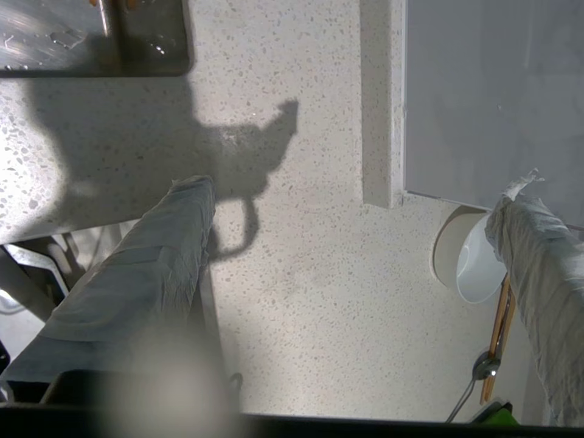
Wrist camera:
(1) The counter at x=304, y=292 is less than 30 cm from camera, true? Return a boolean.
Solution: false
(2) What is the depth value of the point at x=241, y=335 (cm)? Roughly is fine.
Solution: 36 cm
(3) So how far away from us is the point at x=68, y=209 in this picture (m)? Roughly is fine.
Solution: 0.28 m
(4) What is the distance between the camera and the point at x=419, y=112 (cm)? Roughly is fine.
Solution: 34 cm
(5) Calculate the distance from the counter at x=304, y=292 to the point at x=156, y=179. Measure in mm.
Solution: 176 mm
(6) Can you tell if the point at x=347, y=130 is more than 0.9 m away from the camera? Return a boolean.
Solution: false
